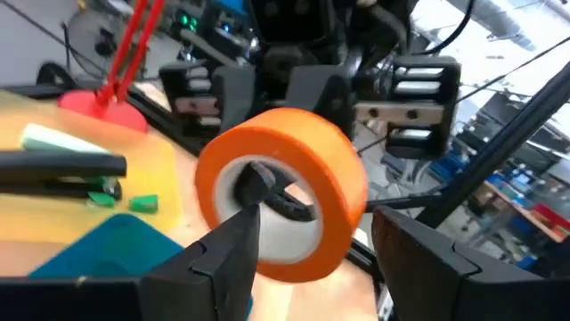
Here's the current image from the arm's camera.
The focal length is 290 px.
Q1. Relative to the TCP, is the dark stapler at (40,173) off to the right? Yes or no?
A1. no

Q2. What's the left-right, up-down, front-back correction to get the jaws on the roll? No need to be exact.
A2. Should be 1 cm to the left, 3 cm up and 1 cm back.

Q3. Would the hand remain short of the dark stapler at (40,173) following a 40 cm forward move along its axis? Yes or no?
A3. no

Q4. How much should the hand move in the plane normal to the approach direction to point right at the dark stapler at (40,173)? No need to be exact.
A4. To line the gripper up with the dark stapler at (40,173) in its own frame, it should move 30 cm to the left and 7 cm down.

